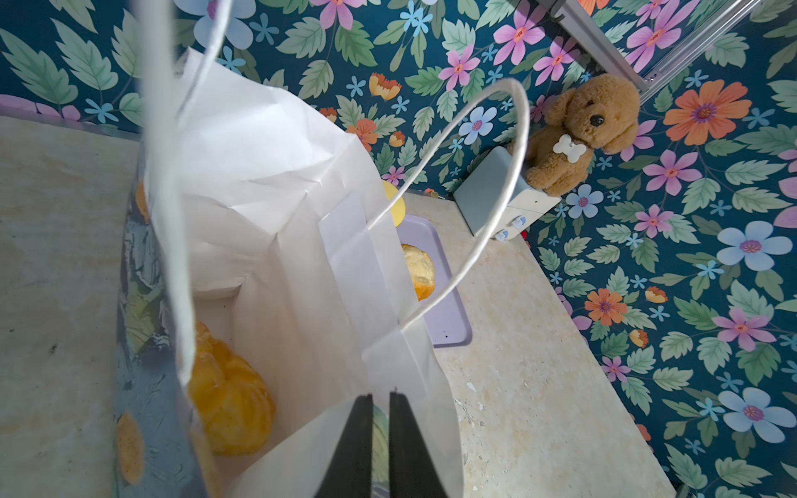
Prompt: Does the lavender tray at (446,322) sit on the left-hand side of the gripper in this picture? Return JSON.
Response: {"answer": false}

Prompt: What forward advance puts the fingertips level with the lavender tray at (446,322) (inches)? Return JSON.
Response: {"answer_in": 13.1}

